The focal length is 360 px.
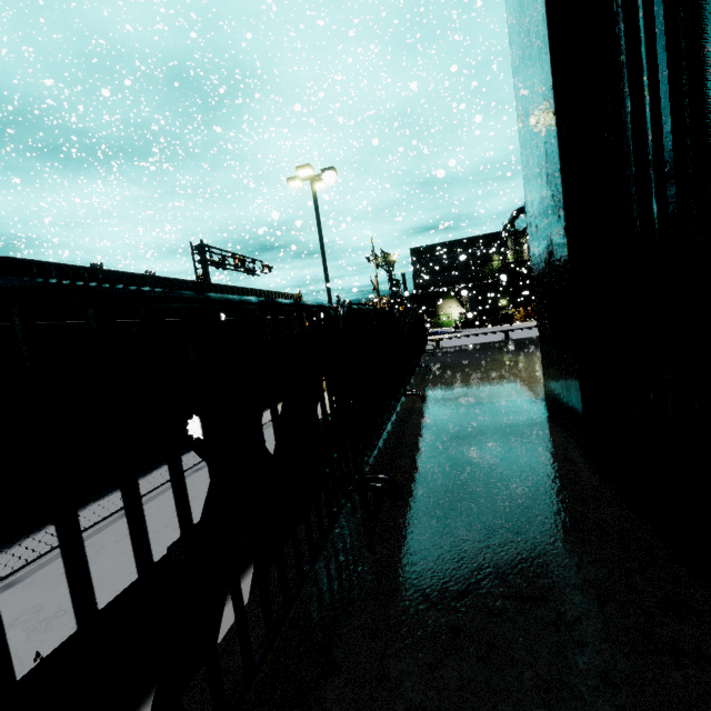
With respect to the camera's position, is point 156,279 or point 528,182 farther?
point 156,279

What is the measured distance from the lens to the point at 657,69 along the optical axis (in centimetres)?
153

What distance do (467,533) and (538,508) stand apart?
353 millimetres

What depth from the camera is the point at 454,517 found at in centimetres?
152

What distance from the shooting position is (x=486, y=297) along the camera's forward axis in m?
47.3

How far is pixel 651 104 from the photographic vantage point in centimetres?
155

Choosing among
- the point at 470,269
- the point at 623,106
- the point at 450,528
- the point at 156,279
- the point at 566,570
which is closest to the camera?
the point at 566,570

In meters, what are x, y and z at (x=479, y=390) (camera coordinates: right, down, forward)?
(1.33, 0.38, 3.82)

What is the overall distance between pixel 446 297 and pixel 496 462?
64743 mm

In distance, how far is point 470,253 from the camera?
62.2 m

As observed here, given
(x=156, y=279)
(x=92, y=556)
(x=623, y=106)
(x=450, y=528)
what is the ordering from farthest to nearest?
(x=156, y=279) > (x=92, y=556) > (x=623, y=106) > (x=450, y=528)

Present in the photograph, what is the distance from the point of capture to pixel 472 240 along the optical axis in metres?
61.8

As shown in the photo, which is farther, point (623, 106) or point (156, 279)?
point (156, 279)

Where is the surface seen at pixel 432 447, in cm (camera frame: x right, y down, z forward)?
(51, 61, 237)

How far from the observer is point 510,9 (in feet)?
8.86

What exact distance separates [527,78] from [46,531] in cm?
709

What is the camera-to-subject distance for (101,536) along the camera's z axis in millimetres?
5109

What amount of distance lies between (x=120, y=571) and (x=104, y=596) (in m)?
0.43

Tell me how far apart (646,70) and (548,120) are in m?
0.68

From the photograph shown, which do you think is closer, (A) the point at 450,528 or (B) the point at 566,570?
(B) the point at 566,570

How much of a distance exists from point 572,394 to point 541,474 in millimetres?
830

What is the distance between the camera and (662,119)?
1.54 metres

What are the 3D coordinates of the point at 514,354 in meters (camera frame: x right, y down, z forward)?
(2.74, -0.01, 6.12)
